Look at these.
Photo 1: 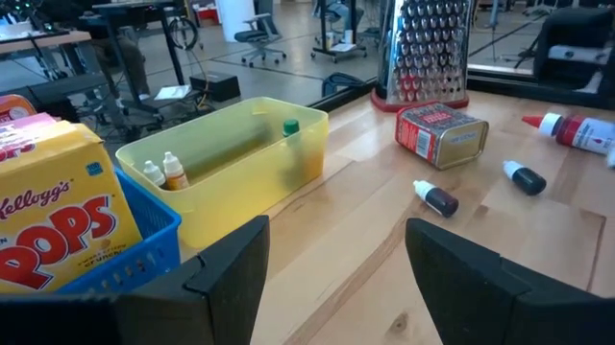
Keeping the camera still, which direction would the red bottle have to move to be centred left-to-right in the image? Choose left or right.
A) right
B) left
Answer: B) left
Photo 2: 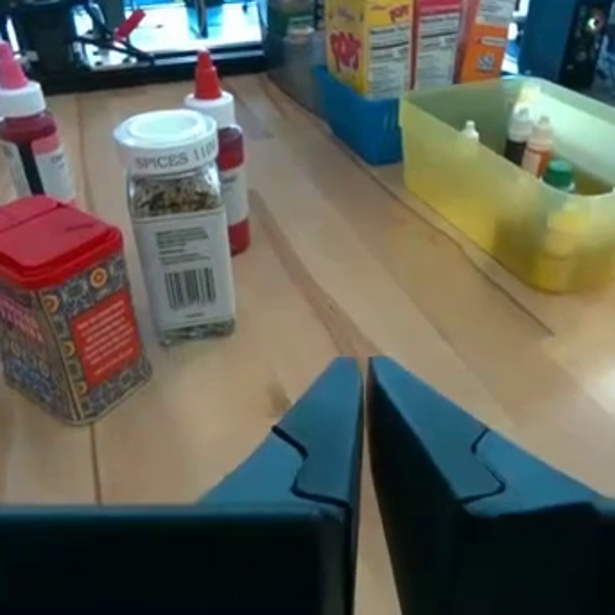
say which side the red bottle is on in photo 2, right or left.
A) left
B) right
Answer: A) left
